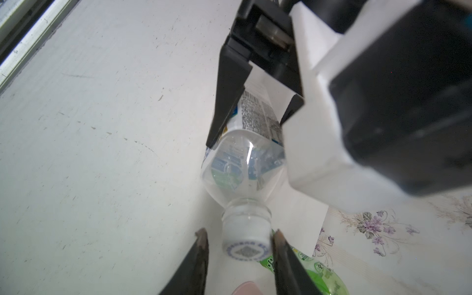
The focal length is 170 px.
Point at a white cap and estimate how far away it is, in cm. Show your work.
Pixel: (243, 251)
Edges: (222, 229), (271, 229)
Span in the image = 271 - 222 = 49 px
Real span: about 2.8 cm
Depth = focal length * real span / span in the image = 170 * 2.8 / 49 = 9.7 cm
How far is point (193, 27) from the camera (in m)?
0.259
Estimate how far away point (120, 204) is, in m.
0.226
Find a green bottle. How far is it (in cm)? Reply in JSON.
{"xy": [330, 285], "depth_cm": 23.6}
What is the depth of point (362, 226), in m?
0.501
